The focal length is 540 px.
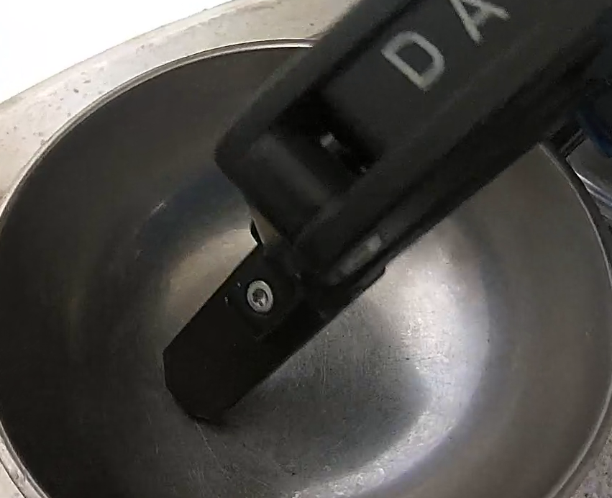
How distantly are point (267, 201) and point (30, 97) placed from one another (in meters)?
0.232

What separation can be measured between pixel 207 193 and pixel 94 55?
7.59 inches

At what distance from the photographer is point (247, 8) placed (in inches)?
12.56

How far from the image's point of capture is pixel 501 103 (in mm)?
53

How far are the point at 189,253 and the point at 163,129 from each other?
0.103ft

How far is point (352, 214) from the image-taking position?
0.063 m

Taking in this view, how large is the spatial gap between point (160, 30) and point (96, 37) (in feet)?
0.131

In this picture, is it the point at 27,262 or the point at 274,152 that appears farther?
the point at 27,262

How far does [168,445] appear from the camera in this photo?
11.2cm

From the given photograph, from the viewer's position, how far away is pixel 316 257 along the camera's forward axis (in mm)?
68

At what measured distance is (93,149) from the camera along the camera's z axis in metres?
0.112

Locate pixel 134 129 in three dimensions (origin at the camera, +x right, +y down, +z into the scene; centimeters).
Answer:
(-3.9, -2.8, 11.8)

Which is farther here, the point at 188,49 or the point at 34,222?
the point at 188,49

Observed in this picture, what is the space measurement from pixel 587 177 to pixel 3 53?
29.6 centimetres

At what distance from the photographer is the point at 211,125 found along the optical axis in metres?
0.127

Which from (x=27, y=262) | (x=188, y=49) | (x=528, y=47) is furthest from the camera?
(x=188, y=49)

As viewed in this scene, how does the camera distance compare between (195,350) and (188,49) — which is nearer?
(195,350)

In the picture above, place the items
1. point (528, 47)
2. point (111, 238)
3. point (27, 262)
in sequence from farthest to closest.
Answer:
point (111, 238)
point (27, 262)
point (528, 47)

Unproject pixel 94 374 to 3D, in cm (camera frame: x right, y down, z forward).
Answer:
(-4.7, 2.6, 11.0)

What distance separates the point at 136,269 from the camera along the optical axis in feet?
0.410

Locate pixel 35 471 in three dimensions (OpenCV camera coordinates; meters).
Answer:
(-0.043, 0.034, 0.073)

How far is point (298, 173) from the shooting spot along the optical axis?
2.65 inches

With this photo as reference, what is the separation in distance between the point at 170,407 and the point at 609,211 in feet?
0.708
